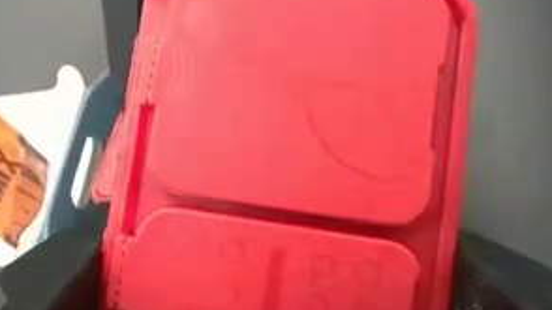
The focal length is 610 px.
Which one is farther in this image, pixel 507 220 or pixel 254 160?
pixel 507 220

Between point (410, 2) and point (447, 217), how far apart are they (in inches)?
1.18

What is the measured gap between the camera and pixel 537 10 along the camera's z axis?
0.415 m

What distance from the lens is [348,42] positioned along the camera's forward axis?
8.6 centimetres

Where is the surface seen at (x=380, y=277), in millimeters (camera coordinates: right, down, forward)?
(14, 16, 85)

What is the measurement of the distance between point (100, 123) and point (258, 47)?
1.041 feet

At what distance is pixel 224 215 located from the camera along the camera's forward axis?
8.5 centimetres

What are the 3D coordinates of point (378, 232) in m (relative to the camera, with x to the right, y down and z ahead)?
(0.014, 0.011, 0.087)

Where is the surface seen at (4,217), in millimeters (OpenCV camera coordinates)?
(-190, 44, 408)

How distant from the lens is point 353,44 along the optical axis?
8.6 cm

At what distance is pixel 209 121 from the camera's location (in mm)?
85

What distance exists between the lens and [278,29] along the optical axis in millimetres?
86

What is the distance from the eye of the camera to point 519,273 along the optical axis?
8.1 centimetres

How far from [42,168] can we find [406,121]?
401 mm

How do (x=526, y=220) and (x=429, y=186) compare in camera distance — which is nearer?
(x=429, y=186)

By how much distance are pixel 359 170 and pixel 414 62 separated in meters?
0.017

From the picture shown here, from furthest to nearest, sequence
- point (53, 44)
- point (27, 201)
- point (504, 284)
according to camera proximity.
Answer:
point (53, 44) → point (27, 201) → point (504, 284)

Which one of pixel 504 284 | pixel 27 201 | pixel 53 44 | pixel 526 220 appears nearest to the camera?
pixel 504 284

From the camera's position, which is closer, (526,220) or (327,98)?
(327,98)

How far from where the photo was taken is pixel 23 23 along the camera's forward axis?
56.8cm

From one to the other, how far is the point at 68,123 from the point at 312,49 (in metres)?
0.333

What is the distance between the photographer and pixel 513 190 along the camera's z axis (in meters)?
0.360

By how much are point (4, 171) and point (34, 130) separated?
42 millimetres
